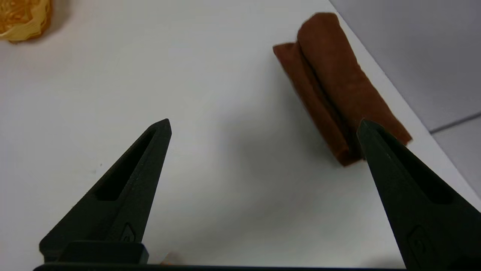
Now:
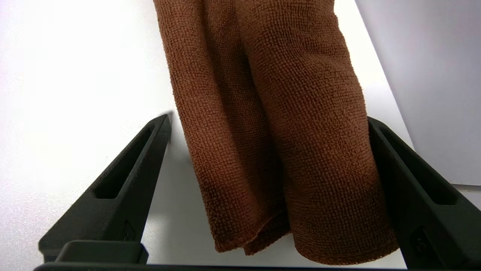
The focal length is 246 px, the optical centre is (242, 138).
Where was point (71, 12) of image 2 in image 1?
[237, 86]
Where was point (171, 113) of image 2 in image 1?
[286, 120]
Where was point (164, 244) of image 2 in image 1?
[296, 177]
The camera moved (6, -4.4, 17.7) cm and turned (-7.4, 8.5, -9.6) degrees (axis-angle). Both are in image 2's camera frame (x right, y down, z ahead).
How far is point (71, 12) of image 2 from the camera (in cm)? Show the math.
In image 1: (237, 86)
Lens distortion: small
Without the rotation = (237, 86) rotated by (7.4, -8.5, 9.6) degrees = (211, 48)
Disparity in x = 211 - 71 = 140 px
Pixels from centre = 211 - 242 = -31 px
Depth = (focal length × move right - pixels from centre × move ahead) / disparity = (246 × 6 - (-31) × 17.7) / 140 = (1476 - (-548.7)) / 140 = 2024.7 / 140 = 14.5 cm
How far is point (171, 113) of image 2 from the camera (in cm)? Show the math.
In image 1: (286, 120)
Lens distortion: small
Without the rotation = (286, 120) rotated by (7.4, -8.5, 9.6) degrees = (255, 93)
Disparity in x = 255 - 171 = 84 px
Pixels from centre = 255 - 242 = 13 px
Depth = (focal length × move right - pixels from centre × move ahead) / disparity = (246 × 6 - 13 × 17.7) / 84 = (1476 - 230.1) / 84 = 1245.9 / 84 = 14.8 cm
